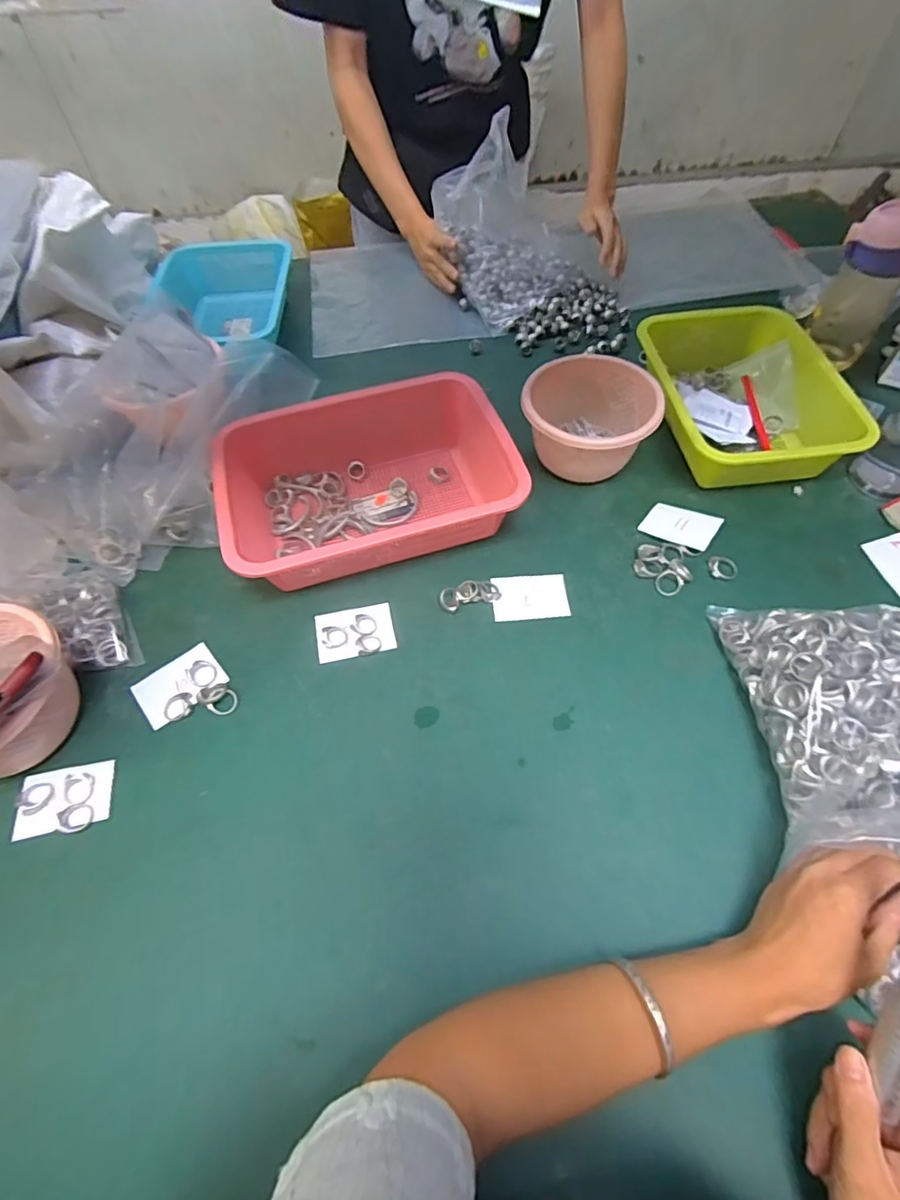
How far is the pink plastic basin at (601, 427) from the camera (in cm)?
62.7
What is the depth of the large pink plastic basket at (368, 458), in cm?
60.1
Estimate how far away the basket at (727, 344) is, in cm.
64.6
